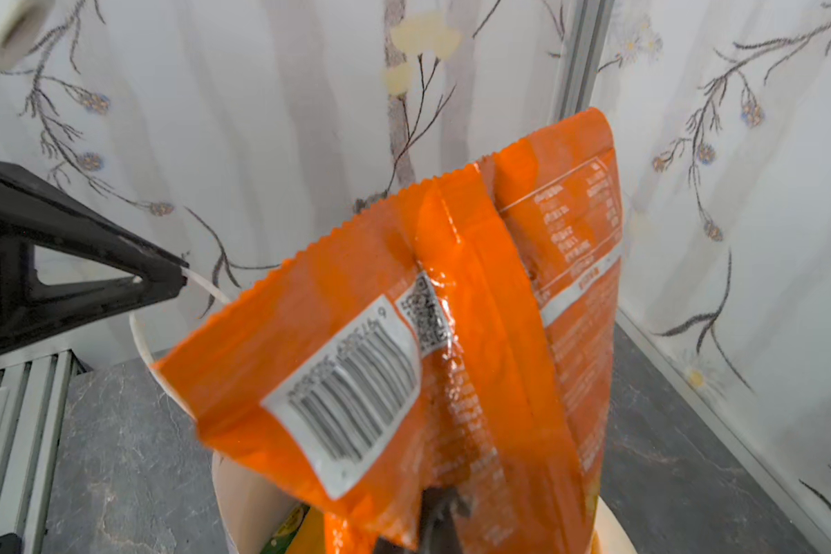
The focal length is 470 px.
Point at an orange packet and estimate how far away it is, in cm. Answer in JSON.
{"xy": [405, 365], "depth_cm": 8.8}
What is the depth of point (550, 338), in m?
0.105
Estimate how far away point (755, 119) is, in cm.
46.0
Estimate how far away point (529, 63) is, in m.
0.611
